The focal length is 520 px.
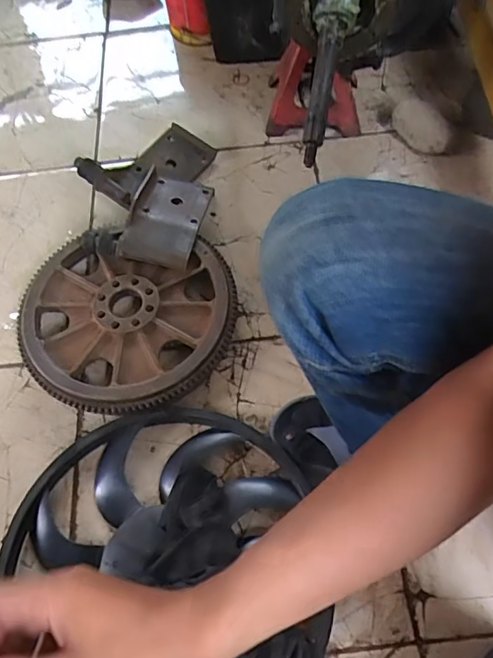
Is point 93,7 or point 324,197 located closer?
point 324,197

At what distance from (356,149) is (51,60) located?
0.643 m

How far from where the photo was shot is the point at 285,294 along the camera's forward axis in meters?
0.324

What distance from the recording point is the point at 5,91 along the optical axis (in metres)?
1.026

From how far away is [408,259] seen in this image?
0.980 feet

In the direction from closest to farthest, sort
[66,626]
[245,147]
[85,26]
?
[66,626]
[245,147]
[85,26]

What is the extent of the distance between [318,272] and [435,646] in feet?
1.668

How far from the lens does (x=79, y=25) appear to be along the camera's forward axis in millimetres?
1159

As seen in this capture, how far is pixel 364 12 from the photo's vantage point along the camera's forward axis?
0.606 m

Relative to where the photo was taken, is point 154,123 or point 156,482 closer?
point 156,482

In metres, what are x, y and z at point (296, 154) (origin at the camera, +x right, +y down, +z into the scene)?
(0.091, -0.314, 0.928)

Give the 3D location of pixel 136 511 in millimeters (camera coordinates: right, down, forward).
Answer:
(-136, 227, 641)

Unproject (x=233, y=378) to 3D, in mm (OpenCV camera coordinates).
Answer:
(-19, 72, 745)

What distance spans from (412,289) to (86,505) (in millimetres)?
544

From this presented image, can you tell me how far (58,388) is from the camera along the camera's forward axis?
2.300 feet

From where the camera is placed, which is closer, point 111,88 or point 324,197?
point 324,197

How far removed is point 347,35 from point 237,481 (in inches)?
23.00

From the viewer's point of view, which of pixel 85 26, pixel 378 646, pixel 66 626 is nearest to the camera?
pixel 66 626

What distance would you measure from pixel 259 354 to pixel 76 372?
260 mm

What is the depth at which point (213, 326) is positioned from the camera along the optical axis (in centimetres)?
71.0

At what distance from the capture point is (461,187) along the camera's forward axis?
87.2cm

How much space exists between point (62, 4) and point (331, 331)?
3.878ft

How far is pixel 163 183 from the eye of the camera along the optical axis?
86.5 centimetres
